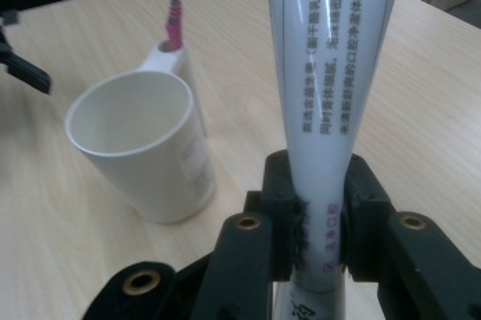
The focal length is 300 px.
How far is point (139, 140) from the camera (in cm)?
23.9
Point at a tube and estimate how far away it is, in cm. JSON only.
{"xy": [330, 20], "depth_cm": 6.1}
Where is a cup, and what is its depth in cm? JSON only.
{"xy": [133, 122], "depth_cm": 22.8}
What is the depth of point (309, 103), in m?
0.069
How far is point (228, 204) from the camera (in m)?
0.257
